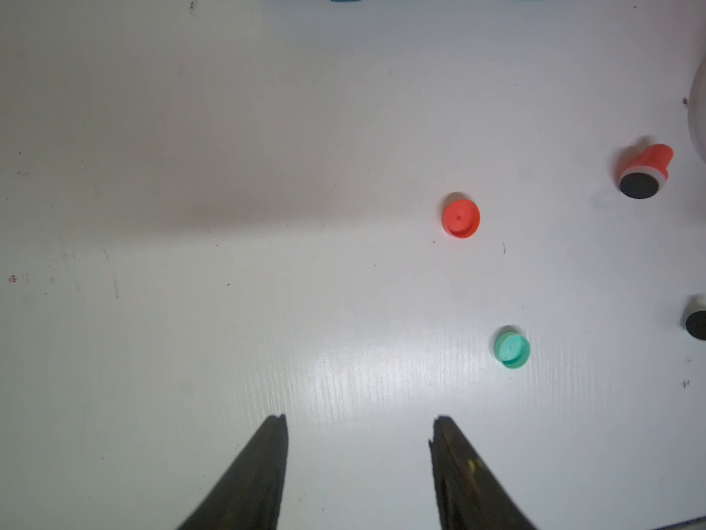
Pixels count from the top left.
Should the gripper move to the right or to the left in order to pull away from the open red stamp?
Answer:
Left.
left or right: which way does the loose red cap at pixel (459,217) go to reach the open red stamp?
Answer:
Right.
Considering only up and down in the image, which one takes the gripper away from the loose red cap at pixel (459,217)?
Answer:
Down.
